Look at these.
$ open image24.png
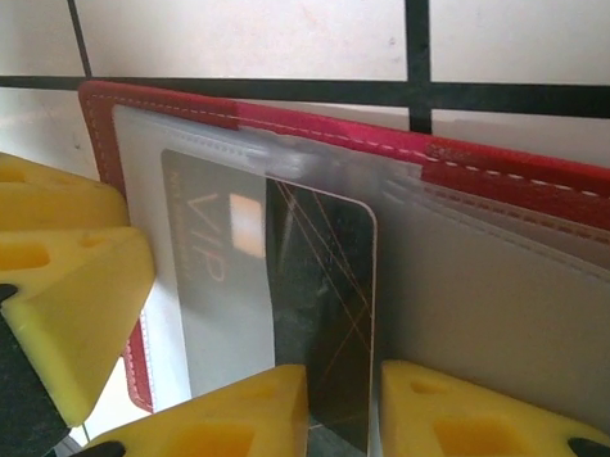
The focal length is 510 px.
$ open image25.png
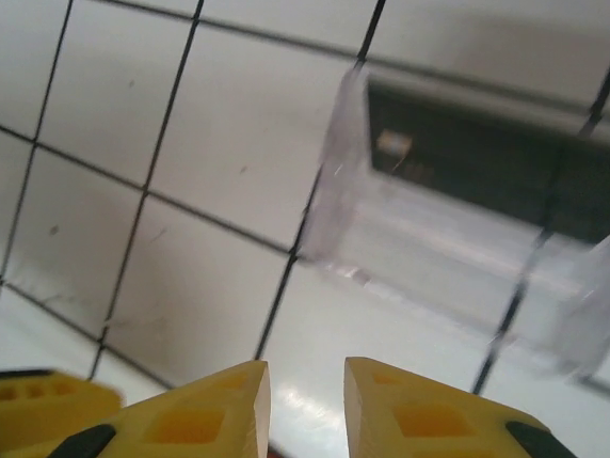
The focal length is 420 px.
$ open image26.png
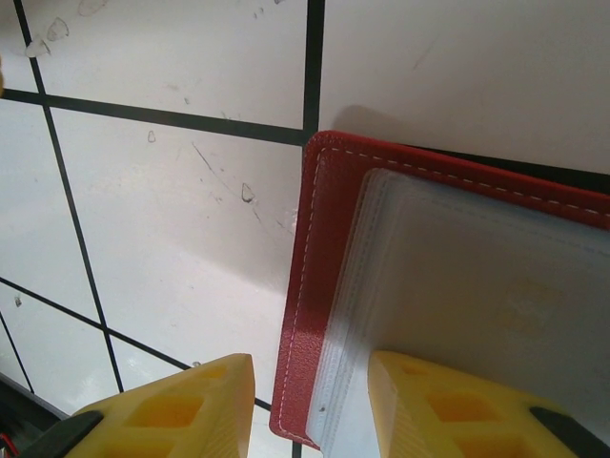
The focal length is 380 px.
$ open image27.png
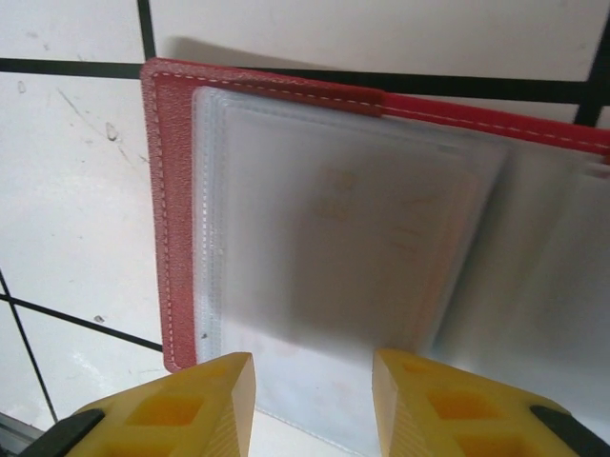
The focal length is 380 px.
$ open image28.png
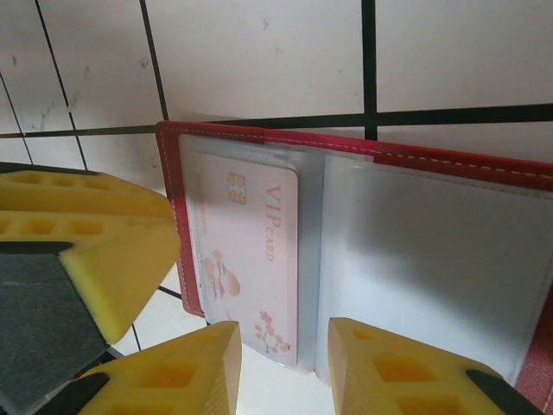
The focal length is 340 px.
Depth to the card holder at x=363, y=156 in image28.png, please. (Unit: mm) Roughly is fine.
roughly 100 millimetres

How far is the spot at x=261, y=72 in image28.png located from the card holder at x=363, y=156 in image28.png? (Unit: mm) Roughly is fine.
roughly 48 millimetres

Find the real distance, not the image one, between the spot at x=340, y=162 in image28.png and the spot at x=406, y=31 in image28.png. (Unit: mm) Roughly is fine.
roughly 38 millimetres

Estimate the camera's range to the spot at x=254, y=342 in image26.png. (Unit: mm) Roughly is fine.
roughly 127 millimetres

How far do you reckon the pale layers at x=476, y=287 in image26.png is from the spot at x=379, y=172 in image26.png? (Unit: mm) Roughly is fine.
roughly 29 millimetres

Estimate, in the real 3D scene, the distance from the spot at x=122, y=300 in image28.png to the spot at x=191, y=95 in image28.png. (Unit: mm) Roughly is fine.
roughly 87 millimetres

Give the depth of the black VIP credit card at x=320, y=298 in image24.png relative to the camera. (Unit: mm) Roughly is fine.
roughly 90 millimetres

